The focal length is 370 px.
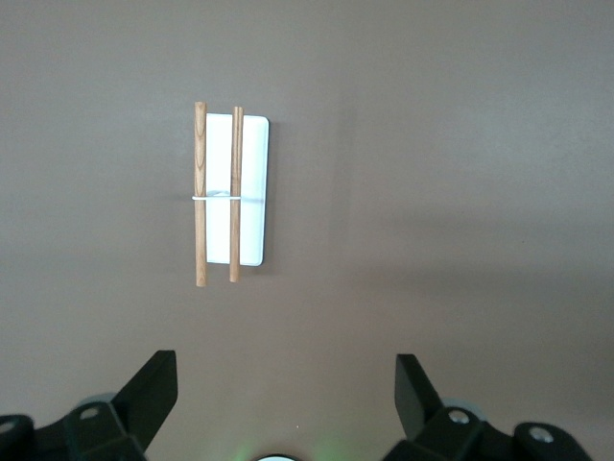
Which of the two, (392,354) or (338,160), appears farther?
(392,354)

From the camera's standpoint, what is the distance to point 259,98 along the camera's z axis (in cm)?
58.3

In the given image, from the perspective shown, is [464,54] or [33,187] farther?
[33,187]

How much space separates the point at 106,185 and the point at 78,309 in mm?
232

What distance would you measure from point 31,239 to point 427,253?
0.679 metres

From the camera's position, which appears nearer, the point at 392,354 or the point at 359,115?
the point at 359,115

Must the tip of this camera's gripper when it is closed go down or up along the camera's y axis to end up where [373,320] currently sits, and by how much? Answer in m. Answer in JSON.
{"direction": "down", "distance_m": 0.085}

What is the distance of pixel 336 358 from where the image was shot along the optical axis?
65.4 centimetres

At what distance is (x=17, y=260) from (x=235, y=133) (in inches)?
18.77

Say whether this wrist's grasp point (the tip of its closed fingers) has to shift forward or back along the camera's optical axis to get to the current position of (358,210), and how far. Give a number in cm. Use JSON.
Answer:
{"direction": "forward", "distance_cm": 44.2}

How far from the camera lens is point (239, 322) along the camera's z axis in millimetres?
650

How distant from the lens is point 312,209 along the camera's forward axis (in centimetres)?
61.0

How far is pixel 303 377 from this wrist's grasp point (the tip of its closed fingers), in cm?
53.5

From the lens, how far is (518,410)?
2.148ft

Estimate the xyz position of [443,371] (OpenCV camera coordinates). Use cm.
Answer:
(23.4, 23.9, 64.8)

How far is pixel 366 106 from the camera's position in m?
0.578

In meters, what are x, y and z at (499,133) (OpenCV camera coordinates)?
(0.295, -0.158, 0.576)

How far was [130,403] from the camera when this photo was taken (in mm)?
114

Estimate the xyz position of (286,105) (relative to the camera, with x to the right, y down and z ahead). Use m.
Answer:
(-0.037, -0.203, 0.583)

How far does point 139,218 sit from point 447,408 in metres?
0.615

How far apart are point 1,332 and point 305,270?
1.867ft

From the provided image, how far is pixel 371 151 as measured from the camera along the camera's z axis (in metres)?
0.590

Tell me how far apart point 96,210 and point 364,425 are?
60.5 centimetres

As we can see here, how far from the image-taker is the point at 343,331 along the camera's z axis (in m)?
0.644

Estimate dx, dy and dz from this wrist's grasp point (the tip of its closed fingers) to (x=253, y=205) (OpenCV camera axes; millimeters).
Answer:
(-81, -110, 439)
